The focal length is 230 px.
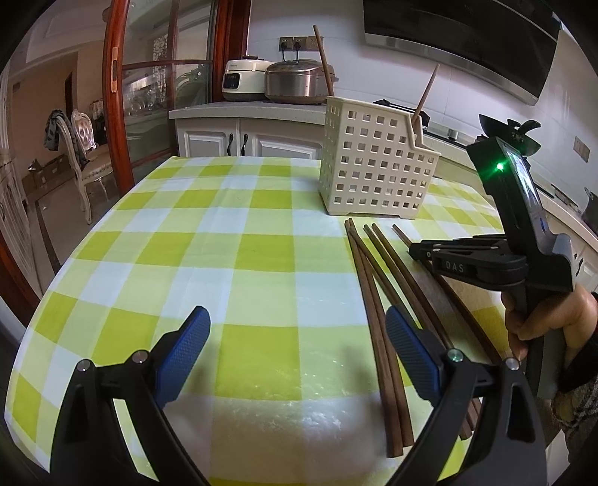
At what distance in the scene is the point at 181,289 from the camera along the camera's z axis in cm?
18.2

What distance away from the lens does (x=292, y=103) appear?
0.800 meters

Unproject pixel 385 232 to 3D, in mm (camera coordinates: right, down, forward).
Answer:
(110, -17, 276)

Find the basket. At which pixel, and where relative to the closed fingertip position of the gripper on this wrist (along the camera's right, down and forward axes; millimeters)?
[374, 168], offset (91, -127, 125)

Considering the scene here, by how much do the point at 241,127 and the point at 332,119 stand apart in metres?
0.605

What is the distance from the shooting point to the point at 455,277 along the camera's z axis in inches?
5.50

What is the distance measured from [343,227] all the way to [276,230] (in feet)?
0.267

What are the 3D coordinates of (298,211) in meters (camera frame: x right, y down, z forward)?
(-0.001, -0.046, 0.298)

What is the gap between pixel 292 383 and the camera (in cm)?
13.1

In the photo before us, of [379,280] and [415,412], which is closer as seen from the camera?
[415,412]

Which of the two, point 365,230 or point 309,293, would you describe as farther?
point 365,230

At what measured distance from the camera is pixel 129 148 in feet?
2.616

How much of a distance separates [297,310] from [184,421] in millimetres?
120

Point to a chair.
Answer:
(96, 167)

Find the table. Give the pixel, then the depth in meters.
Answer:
(187, 262), 0.209 meters

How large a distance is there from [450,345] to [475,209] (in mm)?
382

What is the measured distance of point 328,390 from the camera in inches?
5.05

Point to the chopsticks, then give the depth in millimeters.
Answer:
(377, 299), 187 millimeters

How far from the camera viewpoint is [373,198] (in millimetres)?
283

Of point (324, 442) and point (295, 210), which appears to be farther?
point (295, 210)

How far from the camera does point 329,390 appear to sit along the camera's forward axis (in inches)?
5.05
